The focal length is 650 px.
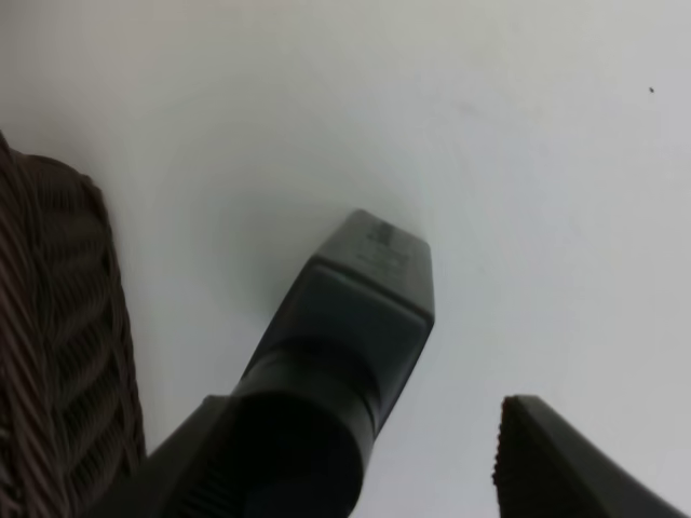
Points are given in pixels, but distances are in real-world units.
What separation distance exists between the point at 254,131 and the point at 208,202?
32mm

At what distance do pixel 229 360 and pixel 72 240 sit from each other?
0.075 metres

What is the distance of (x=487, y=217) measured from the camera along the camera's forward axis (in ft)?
0.774

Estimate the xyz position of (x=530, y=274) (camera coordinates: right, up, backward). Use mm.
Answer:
(67, -7, -238)

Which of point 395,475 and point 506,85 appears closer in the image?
point 506,85

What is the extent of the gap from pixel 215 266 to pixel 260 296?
0.021 meters

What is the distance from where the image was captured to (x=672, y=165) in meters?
0.225

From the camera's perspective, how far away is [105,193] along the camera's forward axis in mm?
249

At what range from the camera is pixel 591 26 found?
0.220m

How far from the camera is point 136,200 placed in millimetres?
249

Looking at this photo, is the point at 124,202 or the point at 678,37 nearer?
the point at 678,37

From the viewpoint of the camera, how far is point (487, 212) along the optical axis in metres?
0.236

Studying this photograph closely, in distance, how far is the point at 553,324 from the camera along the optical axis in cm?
24.1

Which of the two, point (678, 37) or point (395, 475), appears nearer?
point (678, 37)

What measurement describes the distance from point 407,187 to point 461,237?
1.06 inches

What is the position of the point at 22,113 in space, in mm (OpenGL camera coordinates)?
(-120, 53, -247)

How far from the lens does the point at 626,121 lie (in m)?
0.224

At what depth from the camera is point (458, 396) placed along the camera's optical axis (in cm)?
25.0

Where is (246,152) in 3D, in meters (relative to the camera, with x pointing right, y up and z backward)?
(-0.036, 0.038, -0.241)

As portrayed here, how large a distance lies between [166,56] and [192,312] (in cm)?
9.5

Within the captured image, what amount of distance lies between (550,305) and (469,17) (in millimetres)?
105
